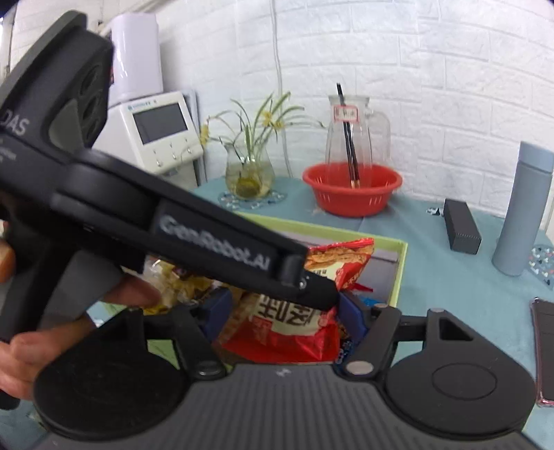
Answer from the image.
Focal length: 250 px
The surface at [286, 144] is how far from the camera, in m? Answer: 0.618 meters
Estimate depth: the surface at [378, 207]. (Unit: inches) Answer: 17.1 inches
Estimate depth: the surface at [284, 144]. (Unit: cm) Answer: 62.1 centimeters
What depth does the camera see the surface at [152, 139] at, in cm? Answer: 59.2 centimeters
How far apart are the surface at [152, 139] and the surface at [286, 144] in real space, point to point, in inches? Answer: 14.2 inches
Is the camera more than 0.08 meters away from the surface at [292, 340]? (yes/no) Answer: yes
